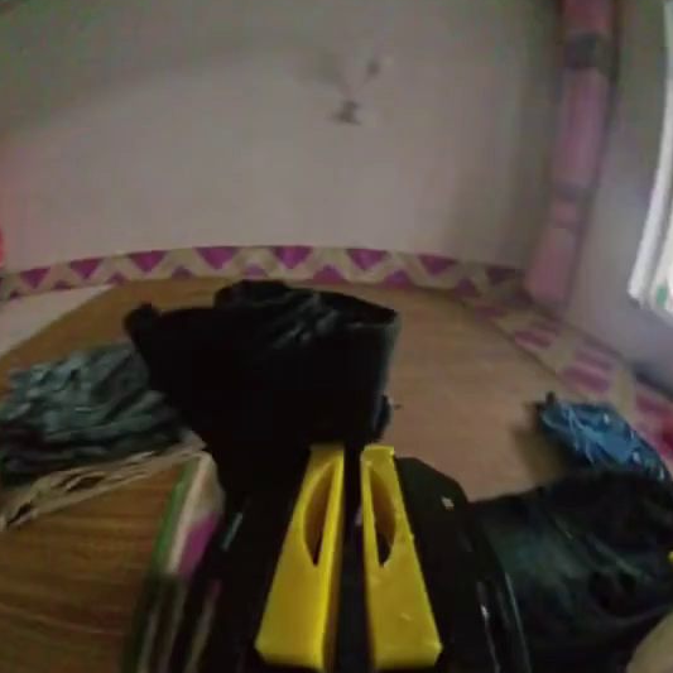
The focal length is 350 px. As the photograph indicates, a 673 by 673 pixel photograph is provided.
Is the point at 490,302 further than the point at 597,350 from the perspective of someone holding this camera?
Yes

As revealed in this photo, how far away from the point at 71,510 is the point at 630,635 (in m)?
0.877

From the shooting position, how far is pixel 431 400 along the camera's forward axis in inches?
33.62

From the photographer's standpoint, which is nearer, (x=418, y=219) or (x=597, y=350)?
(x=597, y=350)

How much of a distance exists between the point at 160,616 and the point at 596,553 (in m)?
0.652

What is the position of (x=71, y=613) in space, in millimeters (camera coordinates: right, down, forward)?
(-358, 315, 285)

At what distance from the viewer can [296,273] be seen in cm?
202.1

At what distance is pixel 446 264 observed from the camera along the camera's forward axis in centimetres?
205.1

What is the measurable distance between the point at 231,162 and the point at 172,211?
398 millimetres

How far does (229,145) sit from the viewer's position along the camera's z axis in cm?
172.7

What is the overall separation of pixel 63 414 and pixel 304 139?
1.722 metres

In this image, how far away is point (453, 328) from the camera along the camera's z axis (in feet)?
4.634

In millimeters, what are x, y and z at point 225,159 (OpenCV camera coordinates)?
(-565, -936, 1748)

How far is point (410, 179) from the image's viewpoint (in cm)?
186.9

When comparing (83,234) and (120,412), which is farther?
(83,234)

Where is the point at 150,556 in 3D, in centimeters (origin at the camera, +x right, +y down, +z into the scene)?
(-26.7, 28.2, 38.9)

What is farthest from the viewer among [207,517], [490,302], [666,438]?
[490,302]

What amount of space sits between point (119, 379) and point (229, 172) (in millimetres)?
1516

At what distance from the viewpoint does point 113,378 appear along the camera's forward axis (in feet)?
1.961

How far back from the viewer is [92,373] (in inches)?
23.94

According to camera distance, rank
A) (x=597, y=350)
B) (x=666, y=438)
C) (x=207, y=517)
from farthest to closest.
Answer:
(x=597, y=350)
(x=666, y=438)
(x=207, y=517)

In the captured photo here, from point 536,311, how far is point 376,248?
0.965 m

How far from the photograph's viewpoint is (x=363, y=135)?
1.768 meters
